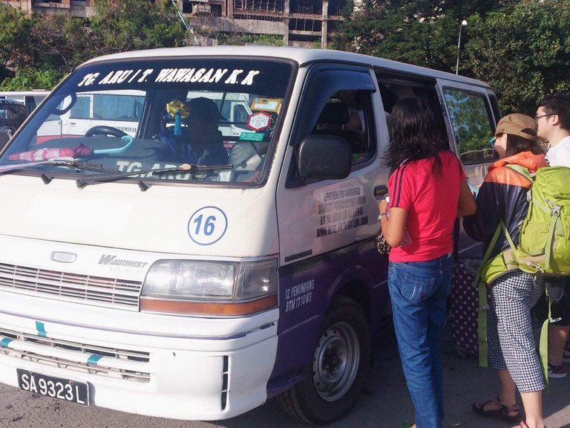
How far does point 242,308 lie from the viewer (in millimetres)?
2762

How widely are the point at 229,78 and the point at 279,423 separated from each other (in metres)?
2.03

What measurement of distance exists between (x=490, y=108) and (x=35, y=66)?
4366cm

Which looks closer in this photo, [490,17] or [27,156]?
[27,156]

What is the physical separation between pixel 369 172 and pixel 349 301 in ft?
2.69

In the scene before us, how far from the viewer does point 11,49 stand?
141ft

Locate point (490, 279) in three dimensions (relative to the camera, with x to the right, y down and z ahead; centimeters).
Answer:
(114, 36, 339)

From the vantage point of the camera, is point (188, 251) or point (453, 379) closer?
point (188, 251)

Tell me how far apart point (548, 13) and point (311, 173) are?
113 feet

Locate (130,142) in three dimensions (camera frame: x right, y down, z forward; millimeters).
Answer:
(-916, -424, 3654)

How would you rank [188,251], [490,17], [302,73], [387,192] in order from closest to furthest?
[188,251] → [302,73] → [387,192] → [490,17]

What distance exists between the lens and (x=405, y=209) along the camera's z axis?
9.70ft

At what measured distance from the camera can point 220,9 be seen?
77.6 m

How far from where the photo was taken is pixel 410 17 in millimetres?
42430

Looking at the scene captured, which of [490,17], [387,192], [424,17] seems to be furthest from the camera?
[424,17]

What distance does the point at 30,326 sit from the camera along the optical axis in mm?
2907

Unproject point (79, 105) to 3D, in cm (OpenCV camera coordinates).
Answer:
(-131, -69, 392)

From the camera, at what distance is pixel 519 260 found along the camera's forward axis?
3.25 m

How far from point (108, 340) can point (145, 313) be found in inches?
7.7

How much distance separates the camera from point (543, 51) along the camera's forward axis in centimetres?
3234

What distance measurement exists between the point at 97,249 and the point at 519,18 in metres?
34.3

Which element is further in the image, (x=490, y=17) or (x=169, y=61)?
(x=490, y=17)

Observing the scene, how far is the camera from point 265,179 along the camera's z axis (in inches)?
119
